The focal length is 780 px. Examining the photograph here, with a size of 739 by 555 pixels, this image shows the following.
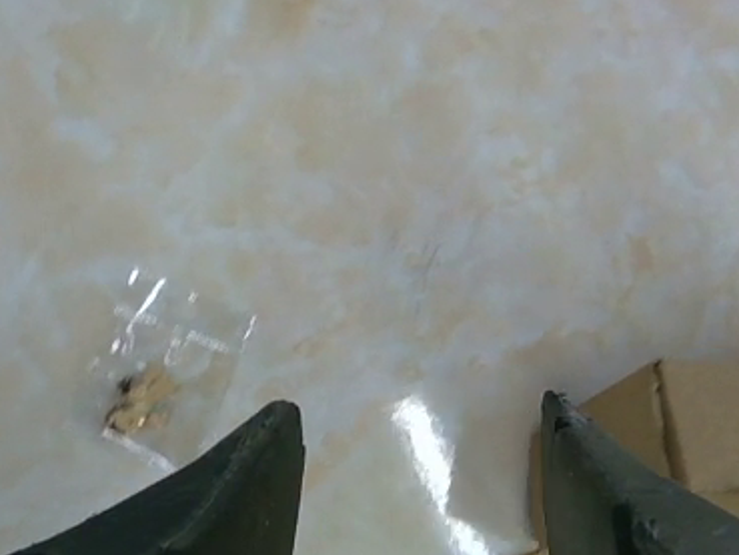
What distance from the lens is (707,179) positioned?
40.6 cm

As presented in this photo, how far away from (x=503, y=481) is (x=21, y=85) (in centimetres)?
25.5

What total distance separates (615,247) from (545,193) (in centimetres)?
4.4

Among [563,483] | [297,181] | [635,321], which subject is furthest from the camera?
[635,321]

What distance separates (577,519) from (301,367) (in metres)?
0.221

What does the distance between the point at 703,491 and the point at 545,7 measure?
0.883 ft

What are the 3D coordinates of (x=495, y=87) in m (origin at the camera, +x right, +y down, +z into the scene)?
(0.062, -0.093, 0.385)

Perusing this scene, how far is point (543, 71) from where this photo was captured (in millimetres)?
396

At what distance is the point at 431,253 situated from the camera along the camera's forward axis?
349 millimetres

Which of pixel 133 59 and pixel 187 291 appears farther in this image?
pixel 133 59

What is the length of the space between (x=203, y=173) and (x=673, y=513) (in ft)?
0.901

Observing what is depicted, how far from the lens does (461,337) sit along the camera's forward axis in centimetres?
34.2

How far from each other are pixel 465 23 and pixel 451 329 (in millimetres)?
157

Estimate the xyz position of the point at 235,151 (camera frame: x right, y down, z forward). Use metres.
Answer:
(-0.056, -0.053, 0.338)

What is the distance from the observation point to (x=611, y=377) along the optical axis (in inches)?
14.04

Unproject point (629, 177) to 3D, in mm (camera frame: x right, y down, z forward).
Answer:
(132, -51, 392)

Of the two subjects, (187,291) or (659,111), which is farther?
(659,111)

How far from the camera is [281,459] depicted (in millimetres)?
126

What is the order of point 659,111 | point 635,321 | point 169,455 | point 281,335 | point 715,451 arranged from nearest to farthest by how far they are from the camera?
point 715,451, point 169,455, point 281,335, point 635,321, point 659,111

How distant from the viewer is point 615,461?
0.106m

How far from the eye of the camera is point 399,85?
0.370 metres

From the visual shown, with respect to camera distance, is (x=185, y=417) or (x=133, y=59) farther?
(x=133, y=59)

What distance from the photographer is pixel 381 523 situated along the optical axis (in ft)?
1.013
